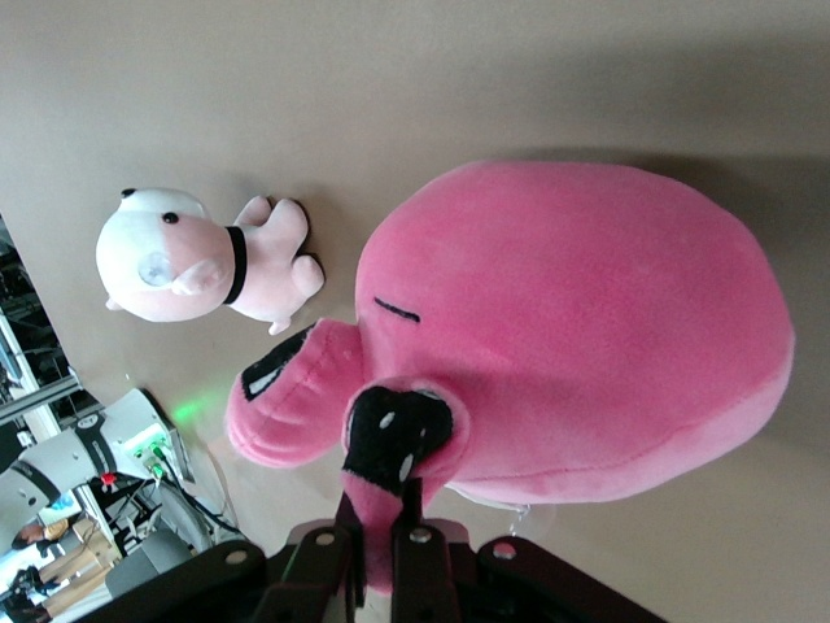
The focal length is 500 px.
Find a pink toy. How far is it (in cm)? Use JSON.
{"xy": [572, 336], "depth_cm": 17.2}
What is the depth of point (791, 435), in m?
0.277
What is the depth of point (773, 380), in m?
0.184
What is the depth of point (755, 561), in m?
0.322
